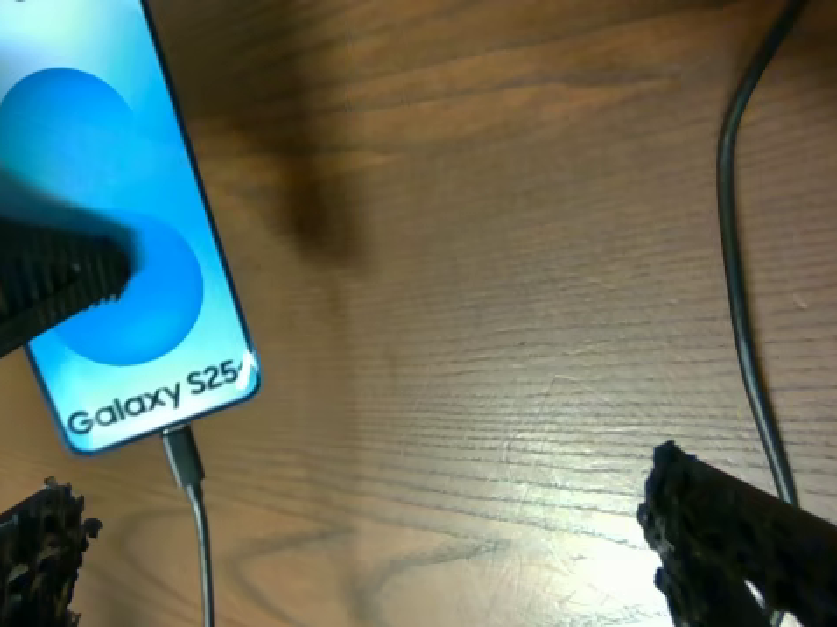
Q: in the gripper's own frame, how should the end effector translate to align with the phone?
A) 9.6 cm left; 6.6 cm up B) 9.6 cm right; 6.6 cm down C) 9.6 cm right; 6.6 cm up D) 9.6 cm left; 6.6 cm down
A

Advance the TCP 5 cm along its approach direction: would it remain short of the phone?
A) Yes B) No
A

